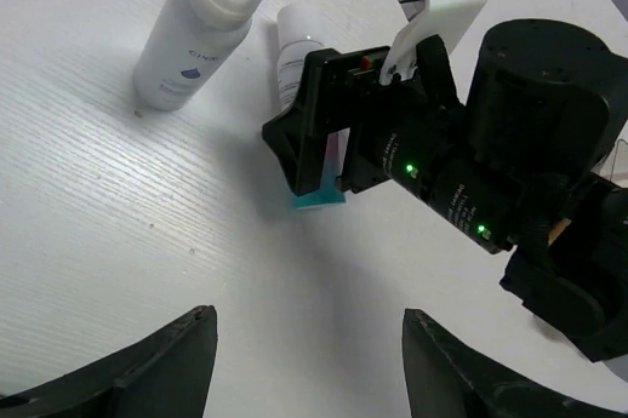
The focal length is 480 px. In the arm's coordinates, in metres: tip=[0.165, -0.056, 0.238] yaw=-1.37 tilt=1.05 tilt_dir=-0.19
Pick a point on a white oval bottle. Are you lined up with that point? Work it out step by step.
White oval bottle: at (205, 17)
Where the gripper would land if it went straight down: (144, 299)
Offset right in the picture ≈ -0.003 m
Offset up in the picture ≈ 0.141 m
Picture right, in the arm's axes = (cos(yaw), sin(yaw)) = (cos(-1.37), sin(-1.37)) = (0.199, -0.980)
Picture up, in the arm's axes = (-sin(yaw), cos(yaw)) = (0.980, 0.199)
Move = offset right * picture right + offset up * picture up = -0.003 * (0.199, -0.980) + 0.141 * (0.980, 0.199) = (0.138, 0.031) m
New position = tip + move = (0.165, -0.056) + (0.138, 0.031) = (0.303, -0.025) m
Distance to move = sqrt(0.138^2 + 0.031^2) = 0.141 m
Lined up (within 0.02 m)? 0.141 >= 0.02, so no
